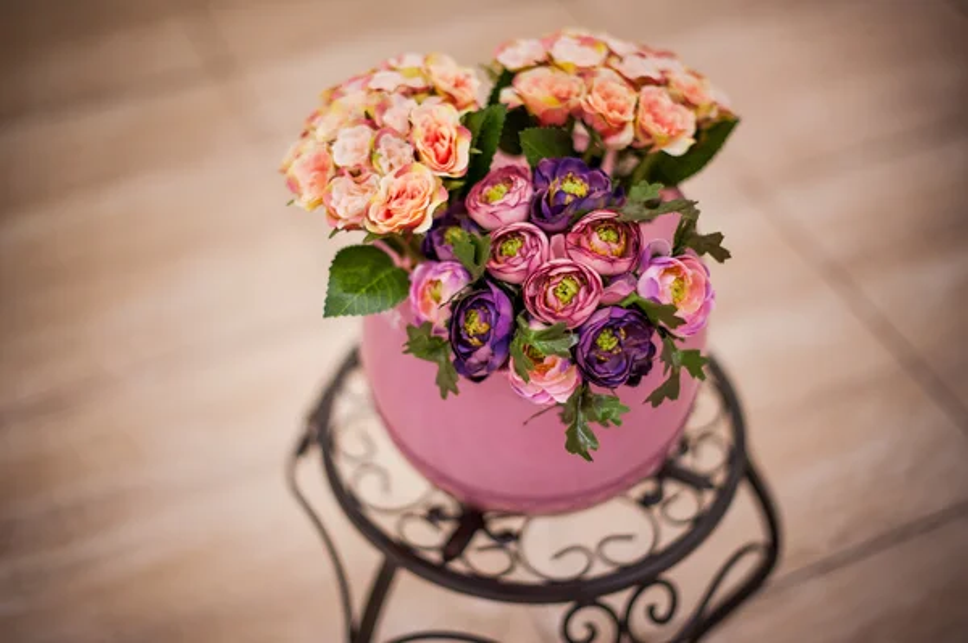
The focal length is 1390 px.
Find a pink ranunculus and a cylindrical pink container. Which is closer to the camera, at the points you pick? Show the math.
Pink ranunculus: pixel (680, 289), depth ≈ 76.0 cm
Cylindrical pink container: pixel (500, 434), depth ≈ 83.7 cm
Depths: 76.0 < 83.7
Closer to the camera: pink ranunculus
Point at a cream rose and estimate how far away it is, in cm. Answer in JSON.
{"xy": [405, 200], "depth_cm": 77.5}
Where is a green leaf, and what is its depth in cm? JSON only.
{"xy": [694, 155], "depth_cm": 86.2}
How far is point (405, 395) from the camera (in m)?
0.871
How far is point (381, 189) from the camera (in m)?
0.779
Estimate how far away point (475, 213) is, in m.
0.788
